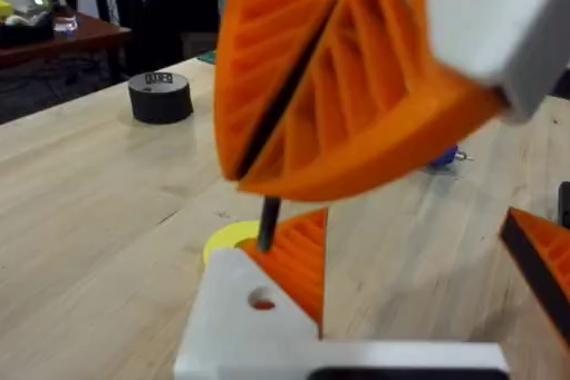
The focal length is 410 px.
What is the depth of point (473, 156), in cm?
60.3
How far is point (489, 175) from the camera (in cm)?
56.1
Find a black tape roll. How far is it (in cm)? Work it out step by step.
Location: (161, 96)
Edges: (131, 101), (189, 94)
Size in the image = sqrt((189 - 131)**2 + (101 - 94)**2) = 58 px
Actual size ~ 8.0 cm
Depth = focal length * actual size / size in the image = 410 * 8.0 / 58 = 56.6 cm
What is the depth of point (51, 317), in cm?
31.5
